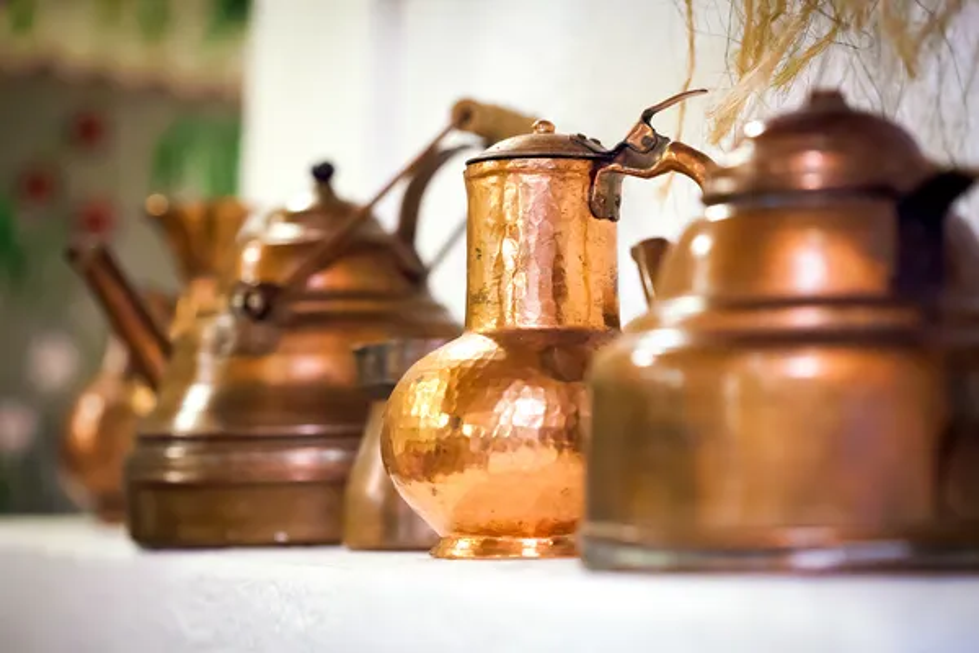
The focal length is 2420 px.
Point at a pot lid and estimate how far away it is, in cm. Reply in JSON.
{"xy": [819, 154], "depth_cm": 109.6}
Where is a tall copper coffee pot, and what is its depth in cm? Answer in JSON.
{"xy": [790, 366], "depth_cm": 105.2}
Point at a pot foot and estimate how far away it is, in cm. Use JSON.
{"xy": [503, 547], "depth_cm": 129.2}
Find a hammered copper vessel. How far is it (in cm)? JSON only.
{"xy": [519, 345], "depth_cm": 129.5}
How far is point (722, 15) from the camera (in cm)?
141.2
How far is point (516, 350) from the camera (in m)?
1.292
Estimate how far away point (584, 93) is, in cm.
160.0
